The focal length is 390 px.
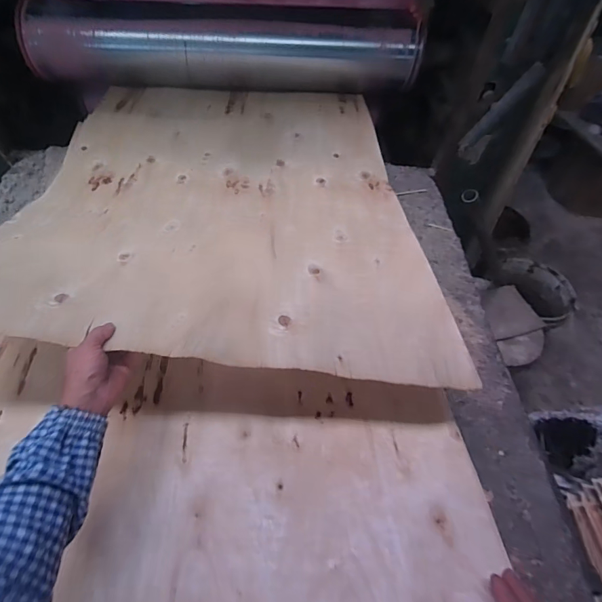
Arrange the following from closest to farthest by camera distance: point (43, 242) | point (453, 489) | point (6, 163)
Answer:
point (453, 489) < point (43, 242) < point (6, 163)

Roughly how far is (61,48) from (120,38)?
18.1 centimetres

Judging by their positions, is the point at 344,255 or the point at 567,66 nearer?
the point at 344,255

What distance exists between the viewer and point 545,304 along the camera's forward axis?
1709mm

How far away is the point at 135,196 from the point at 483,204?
1015mm

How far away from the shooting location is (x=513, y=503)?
0.667 meters

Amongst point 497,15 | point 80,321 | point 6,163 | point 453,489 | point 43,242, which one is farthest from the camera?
point 6,163

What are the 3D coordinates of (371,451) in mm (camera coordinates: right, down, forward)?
(98, 220, 598)

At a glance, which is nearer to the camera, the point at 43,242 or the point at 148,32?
the point at 43,242

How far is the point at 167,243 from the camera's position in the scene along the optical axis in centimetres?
68.6

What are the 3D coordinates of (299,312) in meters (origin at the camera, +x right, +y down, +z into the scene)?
(-0.007, 0.017, 0.604)

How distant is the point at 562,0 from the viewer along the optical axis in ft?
2.803

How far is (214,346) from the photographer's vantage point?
511 mm

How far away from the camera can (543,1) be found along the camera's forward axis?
84.1 cm

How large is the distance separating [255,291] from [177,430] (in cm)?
24.6

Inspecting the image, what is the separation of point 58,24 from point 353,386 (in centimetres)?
120.4

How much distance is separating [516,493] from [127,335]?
65.2 centimetres

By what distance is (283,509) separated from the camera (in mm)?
530

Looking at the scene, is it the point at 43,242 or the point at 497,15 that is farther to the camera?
the point at 497,15

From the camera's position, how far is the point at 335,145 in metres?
1.028

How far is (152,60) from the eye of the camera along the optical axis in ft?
3.387

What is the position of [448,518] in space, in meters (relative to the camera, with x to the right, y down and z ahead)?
(0.185, 0.280, 0.543)

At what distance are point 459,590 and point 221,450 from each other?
13.04 inches
